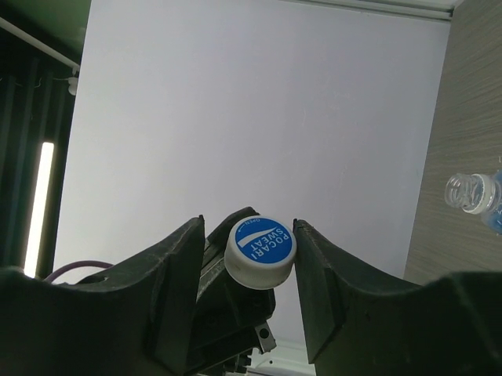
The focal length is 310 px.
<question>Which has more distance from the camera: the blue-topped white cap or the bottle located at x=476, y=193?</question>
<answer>The bottle.</answer>
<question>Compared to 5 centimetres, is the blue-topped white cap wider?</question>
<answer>No.</answer>
